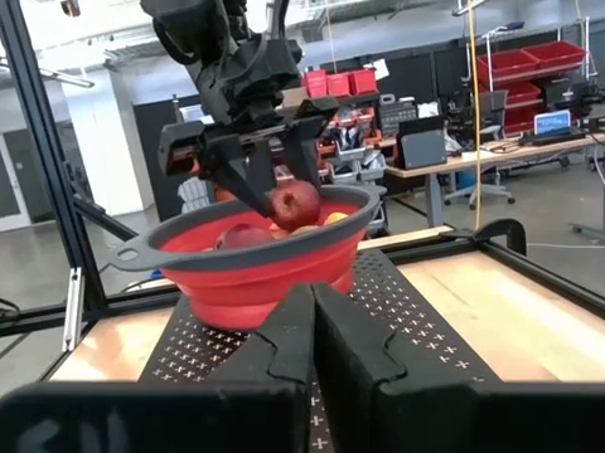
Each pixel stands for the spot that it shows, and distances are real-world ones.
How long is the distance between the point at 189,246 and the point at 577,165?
5.942 m

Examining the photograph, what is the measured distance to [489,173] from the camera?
4597 mm

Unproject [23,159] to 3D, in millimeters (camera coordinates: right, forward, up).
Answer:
(-3658, 4999, 883)

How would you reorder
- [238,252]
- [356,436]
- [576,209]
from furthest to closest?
[576,209], [238,252], [356,436]

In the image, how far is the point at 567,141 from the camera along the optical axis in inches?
93.97

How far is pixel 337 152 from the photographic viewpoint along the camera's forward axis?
231.5 centimetres

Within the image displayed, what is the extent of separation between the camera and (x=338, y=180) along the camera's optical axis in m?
2.329

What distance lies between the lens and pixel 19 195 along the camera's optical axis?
5.075m

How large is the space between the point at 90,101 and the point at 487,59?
4890mm

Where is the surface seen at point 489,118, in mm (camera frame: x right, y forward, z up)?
(1927, 4374, 1117)

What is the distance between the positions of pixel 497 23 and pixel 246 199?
5.912 meters

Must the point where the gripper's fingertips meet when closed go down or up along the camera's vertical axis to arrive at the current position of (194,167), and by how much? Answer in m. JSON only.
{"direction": "up", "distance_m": 0.073}

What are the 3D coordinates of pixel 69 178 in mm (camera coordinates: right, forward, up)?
(-408, 677, 85)

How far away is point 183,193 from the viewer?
279.2 centimetres

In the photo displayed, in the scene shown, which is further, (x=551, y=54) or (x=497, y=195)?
(x=551, y=54)

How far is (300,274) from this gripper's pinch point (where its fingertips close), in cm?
16.6

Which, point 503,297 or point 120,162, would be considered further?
point 120,162

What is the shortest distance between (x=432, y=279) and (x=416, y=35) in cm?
528.8

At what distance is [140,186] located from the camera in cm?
530.4

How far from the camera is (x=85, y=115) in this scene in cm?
501.7

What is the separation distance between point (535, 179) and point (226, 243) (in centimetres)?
542.2

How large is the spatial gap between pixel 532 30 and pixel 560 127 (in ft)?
11.123

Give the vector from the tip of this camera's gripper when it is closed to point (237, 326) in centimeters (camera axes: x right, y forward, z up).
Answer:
(-5.0, 18.6, -5.5)

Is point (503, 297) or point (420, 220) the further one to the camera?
point (420, 220)

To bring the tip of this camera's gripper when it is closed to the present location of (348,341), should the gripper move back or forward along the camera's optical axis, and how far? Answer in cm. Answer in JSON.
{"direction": "back", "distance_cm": 3.8}

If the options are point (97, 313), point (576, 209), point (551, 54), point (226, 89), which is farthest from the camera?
point (551, 54)

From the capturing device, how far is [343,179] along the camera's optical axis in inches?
91.39
